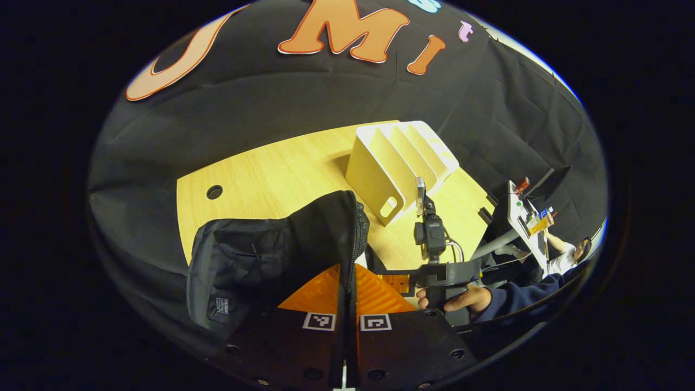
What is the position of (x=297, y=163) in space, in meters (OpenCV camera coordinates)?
(-0.162, -0.138, 0.563)

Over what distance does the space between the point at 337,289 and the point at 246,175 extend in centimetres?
52.4

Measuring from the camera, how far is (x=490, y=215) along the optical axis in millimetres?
571

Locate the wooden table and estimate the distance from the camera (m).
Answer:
[271,174], 0.515 m

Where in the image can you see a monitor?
[555,184]

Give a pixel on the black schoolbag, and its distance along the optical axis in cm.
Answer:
(255, 255), 29.0 cm

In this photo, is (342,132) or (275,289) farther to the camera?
(342,132)

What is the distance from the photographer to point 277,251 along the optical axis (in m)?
0.31

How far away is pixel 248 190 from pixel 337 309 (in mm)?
488

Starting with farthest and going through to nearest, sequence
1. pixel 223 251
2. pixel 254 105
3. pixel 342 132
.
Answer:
pixel 342 132, pixel 254 105, pixel 223 251

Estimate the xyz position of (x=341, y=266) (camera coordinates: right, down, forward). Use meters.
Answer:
(-0.002, 0.059, 0.125)

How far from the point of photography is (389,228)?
477mm

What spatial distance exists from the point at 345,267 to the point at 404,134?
493 millimetres

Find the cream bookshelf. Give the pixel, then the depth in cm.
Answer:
[393, 160], 45.7 cm

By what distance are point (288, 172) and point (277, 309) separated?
516mm

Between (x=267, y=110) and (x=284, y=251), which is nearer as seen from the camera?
(x=284, y=251)

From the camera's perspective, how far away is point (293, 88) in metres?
0.41

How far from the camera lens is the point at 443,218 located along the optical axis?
1.781ft

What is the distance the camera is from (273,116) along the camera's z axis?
474 mm

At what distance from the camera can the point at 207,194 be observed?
0.42 metres

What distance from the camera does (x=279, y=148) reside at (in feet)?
1.94
